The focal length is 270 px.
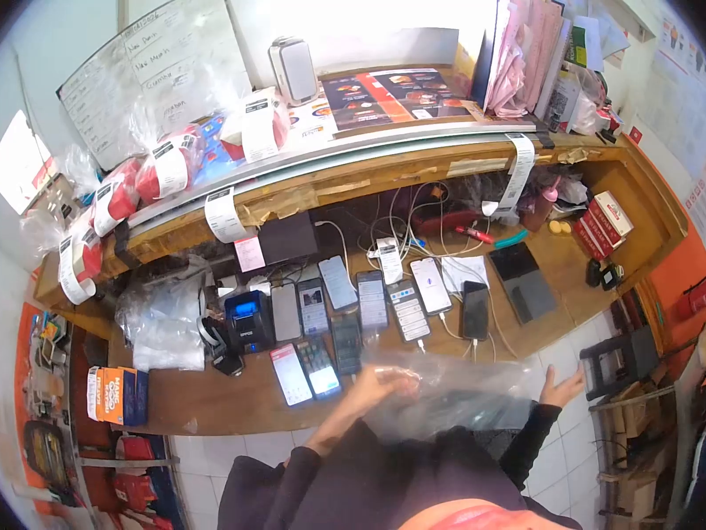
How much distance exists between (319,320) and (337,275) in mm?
141

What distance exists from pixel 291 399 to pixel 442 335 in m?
0.423

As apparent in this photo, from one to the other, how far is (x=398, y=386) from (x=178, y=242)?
1.530 feet

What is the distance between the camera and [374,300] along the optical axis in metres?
0.727

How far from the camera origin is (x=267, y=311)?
0.715m

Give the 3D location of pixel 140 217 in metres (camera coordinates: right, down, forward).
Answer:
(-0.428, -0.096, 0.416)

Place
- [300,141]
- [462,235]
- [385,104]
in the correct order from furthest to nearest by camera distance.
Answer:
[462,235] → [385,104] → [300,141]

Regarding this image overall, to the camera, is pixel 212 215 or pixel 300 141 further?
pixel 300 141

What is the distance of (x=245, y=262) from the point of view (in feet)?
2.435

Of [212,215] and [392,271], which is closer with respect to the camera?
[212,215]

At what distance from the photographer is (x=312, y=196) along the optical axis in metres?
0.448

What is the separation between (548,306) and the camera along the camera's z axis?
26.40 inches

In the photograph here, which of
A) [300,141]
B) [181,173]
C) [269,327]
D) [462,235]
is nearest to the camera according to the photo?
[181,173]

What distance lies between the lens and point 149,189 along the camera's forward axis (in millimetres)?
396

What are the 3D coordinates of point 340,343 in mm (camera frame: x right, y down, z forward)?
(-31, 204, 683)

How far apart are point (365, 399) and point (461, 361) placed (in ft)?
1.223

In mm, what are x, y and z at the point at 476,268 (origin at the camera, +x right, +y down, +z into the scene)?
(374, 11, 757)

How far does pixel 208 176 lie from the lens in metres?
0.463

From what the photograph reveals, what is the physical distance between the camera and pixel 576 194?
0.683 metres

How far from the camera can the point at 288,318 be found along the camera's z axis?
28.51 inches

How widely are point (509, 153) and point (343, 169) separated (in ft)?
1.142

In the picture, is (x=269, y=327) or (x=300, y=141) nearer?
(x=300, y=141)

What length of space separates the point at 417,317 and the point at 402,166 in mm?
404
